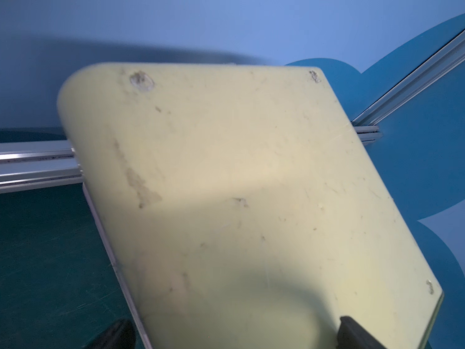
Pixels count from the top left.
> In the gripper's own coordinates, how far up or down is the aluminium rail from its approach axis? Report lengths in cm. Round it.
Looks like 2 centimeters up.
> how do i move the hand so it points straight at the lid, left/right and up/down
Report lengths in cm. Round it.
Needs 0 centimeters left and 4 centimeters up to point at the lid.
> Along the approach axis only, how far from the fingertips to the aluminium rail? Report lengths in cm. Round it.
Approx. 11 centimeters.
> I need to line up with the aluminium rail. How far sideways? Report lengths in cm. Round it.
Something like 21 centimeters left.
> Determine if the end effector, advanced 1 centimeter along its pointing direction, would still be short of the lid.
Yes
